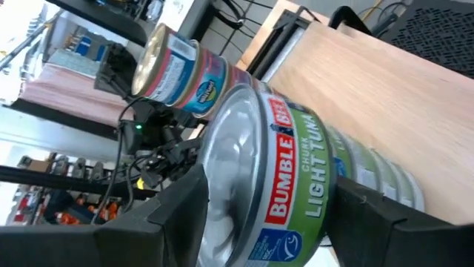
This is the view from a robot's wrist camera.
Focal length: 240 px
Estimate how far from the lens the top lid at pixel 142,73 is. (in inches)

10.5 inches.

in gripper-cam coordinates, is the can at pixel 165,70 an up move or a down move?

Up.

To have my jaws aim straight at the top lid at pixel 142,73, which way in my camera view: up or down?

Up.

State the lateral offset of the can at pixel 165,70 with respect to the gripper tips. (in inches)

3.4 inches to the left.

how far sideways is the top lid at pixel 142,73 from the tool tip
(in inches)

4.7 inches to the left.

